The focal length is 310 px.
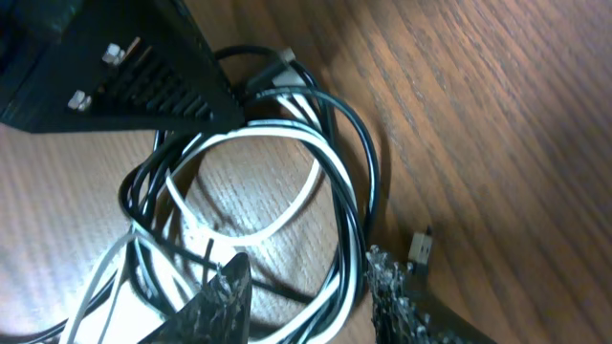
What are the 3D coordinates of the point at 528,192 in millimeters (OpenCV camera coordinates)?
(104, 10, 142)

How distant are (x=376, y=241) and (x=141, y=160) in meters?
0.136

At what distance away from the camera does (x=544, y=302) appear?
136mm

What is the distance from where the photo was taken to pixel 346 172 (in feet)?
0.474

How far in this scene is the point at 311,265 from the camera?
0.504 feet

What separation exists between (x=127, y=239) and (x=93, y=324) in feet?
0.169

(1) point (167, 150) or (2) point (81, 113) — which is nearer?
(2) point (81, 113)

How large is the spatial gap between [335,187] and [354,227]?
0.020 meters

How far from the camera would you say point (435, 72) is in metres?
0.154

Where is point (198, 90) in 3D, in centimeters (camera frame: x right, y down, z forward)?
(-3.9, -3.0, 11.6)

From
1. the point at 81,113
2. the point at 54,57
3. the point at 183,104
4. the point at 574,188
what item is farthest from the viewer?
the point at 574,188

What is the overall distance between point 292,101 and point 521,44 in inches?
4.53

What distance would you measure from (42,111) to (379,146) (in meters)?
0.131

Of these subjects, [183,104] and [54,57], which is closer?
[54,57]

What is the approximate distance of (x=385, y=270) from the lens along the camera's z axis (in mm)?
82

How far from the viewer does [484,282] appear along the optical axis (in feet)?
0.461

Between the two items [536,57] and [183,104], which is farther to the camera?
[536,57]

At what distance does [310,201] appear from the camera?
15.7 cm

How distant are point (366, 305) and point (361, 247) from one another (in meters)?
0.078

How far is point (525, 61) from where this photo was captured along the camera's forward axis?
5.82 inches

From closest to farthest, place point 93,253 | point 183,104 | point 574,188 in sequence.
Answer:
point 183,104 < point 574,188 < point 93,253

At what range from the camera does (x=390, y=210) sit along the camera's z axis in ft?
0.493

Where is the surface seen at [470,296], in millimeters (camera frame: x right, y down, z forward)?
(77, 58, 141)
